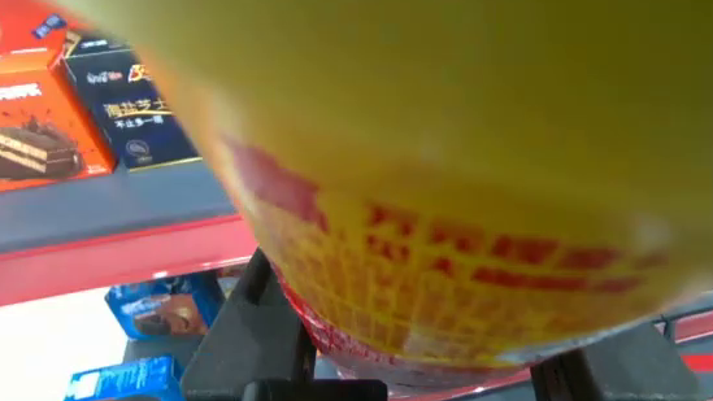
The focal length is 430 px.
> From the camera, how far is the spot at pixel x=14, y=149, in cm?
approx. 33.9 centimetres
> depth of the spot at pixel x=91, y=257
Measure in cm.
approx. 32.4 centimetres
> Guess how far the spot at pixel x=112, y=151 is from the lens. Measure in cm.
approx. 36.5 centimetres
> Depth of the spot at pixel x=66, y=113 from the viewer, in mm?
approx. 326 millimetres
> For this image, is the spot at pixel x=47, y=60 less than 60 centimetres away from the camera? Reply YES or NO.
YES
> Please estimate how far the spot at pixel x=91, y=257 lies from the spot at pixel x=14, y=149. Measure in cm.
approx. 10.5 centimetres
